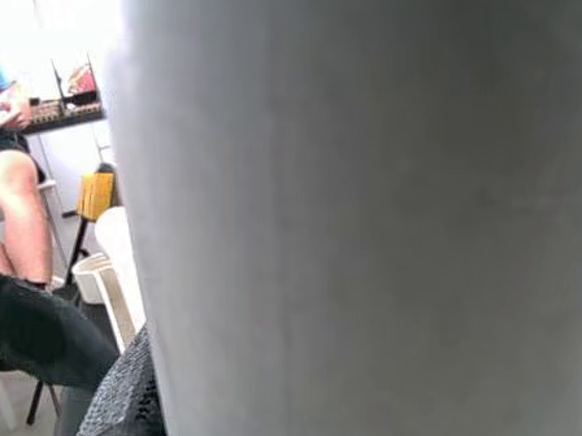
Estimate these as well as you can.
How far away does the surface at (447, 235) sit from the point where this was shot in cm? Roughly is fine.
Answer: The camera is 5 centimeters from the surface at (447, 235).
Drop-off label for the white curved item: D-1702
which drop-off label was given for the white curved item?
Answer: The white curved item goes to D-1702.
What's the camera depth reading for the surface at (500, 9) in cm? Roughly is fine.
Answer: 4 centimeters from the camera.
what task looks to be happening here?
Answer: Unclear, view mostly blocked
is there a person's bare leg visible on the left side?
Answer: Yes, a bare leg is visible at the left.
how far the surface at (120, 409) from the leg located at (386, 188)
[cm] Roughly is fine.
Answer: approx 4 centimeters
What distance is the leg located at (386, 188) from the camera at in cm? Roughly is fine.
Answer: Around 4 centimeters.
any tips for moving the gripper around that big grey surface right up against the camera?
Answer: Back away from it slowly first, since it's very close and blocks most of the view.
